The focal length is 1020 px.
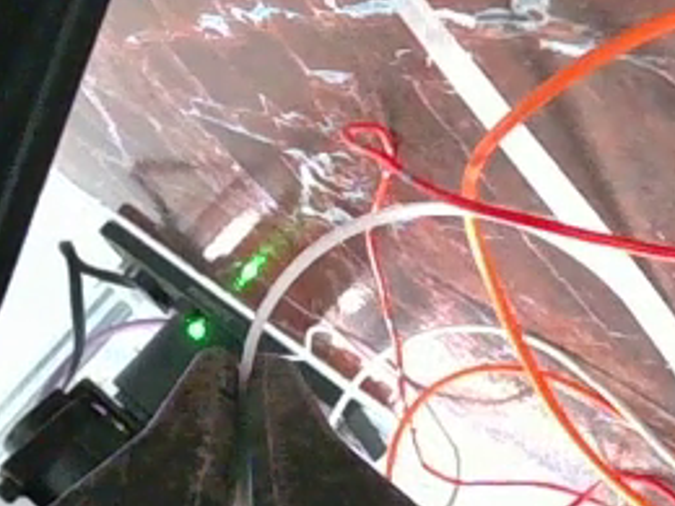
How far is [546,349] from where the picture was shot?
0.229 metres

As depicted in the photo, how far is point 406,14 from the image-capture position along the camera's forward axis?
0.505 feet

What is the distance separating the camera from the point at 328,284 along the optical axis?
331 mm

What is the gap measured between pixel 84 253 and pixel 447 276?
432 millimetres

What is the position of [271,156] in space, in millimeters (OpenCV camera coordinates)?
(-17, -25, 263)

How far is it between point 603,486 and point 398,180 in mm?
127

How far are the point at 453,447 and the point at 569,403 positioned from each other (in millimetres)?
137

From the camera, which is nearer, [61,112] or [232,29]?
[61,112]

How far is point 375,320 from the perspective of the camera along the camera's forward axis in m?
0.323

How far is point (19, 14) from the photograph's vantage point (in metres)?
0.097

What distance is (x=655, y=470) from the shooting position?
0.245 metres

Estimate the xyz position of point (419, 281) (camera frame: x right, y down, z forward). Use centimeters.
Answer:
(2.0, 0.7, 25.8)

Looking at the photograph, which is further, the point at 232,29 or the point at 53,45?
the point at 232,29

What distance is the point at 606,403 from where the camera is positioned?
23.0 centimetres

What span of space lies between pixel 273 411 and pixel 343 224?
0.156m

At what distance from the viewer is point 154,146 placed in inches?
13.67

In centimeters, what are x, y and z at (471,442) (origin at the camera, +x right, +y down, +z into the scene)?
(4.5, 6.5, 35.5)

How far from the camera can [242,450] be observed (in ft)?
0.333

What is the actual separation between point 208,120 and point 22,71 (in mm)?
179

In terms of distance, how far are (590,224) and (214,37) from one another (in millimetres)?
95
